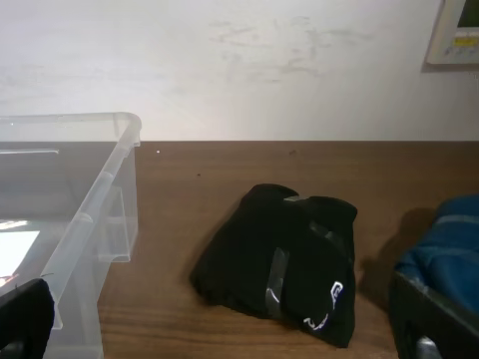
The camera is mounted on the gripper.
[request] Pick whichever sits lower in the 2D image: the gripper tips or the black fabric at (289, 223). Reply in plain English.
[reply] In the 2D image, the gripper tips appear lower than the black fabric at (289, 223).
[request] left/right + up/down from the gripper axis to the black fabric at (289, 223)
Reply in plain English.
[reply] Shift 8.0 centimeters to the right and 9.8 centimeters down.
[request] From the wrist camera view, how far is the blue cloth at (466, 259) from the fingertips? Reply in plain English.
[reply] Approximately 27.8 centimeters.
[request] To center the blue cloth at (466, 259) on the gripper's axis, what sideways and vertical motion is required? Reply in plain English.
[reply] In the gripper's own frame, pointing the fingers straight at the blue cloth at (466, 259) calls for a shift of 21.6 centimeters to the right and 10.1 centimeters down.
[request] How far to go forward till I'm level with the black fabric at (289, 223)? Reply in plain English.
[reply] It's 19.5 centimeters.
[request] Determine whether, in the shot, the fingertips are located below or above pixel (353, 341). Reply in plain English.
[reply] In the shot, the fingertips are above pixel (353, 341).
